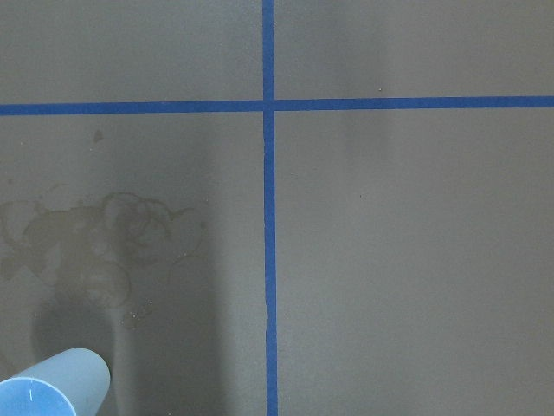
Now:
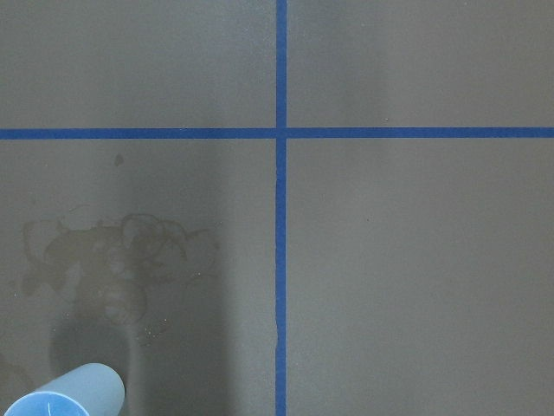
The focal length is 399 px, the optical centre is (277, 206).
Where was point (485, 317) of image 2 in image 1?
[482, 295]
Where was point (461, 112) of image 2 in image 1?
[458, 81]
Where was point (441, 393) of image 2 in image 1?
[437, 373]
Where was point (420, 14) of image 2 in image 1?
out of view
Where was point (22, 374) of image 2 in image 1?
[4, 361]
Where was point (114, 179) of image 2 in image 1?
[94, 157]
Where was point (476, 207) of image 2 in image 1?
[473, 181]
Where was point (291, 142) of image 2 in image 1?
[279, 115]
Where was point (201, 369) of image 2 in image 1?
[189, 353]
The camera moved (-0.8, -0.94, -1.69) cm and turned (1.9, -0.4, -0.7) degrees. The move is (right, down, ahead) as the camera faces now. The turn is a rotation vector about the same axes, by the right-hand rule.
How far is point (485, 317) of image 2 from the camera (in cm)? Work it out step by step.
Match in image 1: (482, 295)
Lens distortion: small
With the camera's turn undone = (482, 295) rotated by (-1.9, 0.4, 0.7) degrees = (486, 312)
Parallax in y = 312 - 317 = -5 px, too small to triangulate
Depth ≈ 38.1 cm
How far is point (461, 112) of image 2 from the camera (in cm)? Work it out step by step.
Match in image 1: (458, 81)
Lens distortion: small
With the camera's turn undone = (458, 81) rotated by (-1.9, 0.4, 0.7) degrees = (461, 97)
Parallax in y = 97 - 112 = -15 px
Pixels from centre = 97 - 206 = -109 px
Depth = (focal length × move down - pixels from centre × move ahead) / parallax = (399 × (-0.94) - (-109) × (-1.69)) / (-15) = (-375.06 - 184.21) / (-15) = -559.27 / (-15) = 37.3 cm
